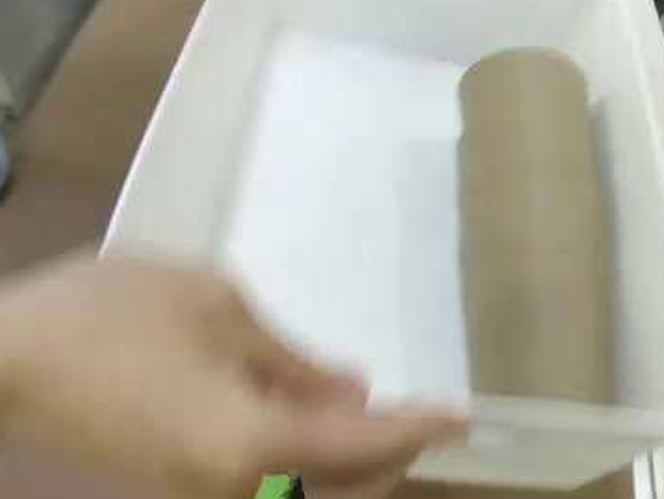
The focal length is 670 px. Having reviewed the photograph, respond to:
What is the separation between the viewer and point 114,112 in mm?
691

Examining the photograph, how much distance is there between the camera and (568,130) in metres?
0.34

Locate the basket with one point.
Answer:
[644, 28]

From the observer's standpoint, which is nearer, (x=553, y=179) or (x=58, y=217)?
(x=553, y=179)

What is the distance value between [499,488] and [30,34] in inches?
86.81

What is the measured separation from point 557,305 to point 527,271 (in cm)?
2.2

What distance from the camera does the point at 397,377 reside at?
34.5 cm

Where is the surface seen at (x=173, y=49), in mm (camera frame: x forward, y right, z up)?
(755, -190, 235)

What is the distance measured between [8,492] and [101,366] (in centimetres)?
35.7

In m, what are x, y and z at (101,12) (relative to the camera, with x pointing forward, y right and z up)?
(0.811, -0.309, 0.310)

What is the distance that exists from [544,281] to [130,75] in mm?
577

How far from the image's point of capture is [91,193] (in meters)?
0.62

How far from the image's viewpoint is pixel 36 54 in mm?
2141

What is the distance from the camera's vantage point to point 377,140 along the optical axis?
1.453 ft

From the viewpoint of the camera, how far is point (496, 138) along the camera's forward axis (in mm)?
352

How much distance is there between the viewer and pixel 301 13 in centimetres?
47.7

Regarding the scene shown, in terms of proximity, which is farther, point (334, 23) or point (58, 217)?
point (58, 217)
